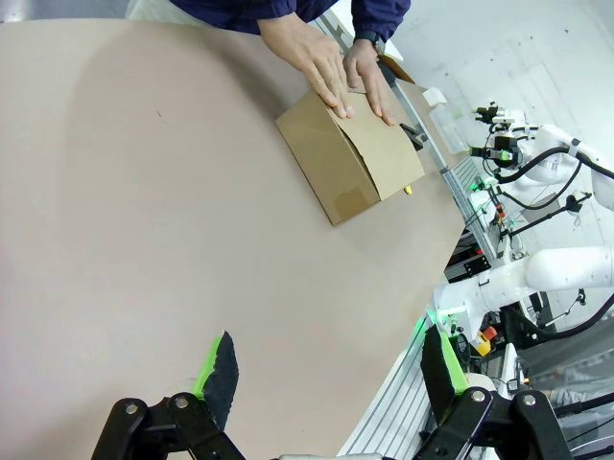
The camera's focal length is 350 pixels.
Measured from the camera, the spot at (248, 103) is 0.474 metres away.
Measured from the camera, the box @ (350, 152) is 0.443 metres away.
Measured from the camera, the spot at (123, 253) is 0.271 metres away.
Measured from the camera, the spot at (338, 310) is 0.439 metres away.
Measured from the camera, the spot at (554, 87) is 2.380 metres away.
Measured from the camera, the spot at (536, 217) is 2.119 metres away.
